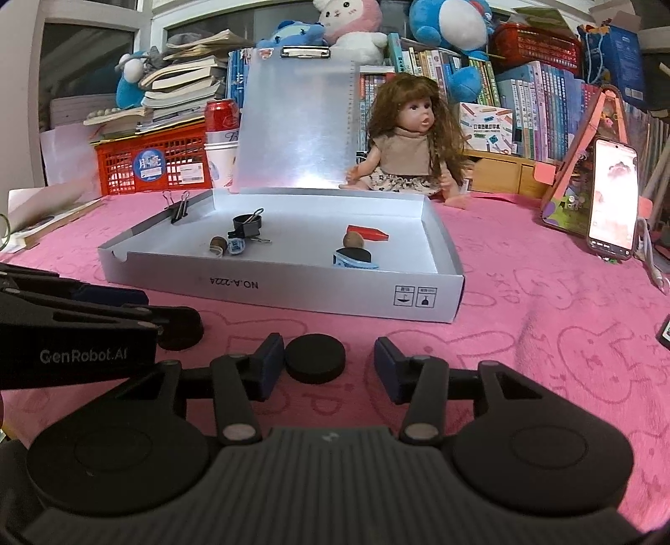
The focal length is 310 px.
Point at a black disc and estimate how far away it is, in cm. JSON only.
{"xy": [315, 358], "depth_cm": 15.2}
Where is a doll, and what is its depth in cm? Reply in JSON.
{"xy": [415, 137], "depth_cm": 49.1}
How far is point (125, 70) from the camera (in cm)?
52.5
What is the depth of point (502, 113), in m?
0.51
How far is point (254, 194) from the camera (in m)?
0.42
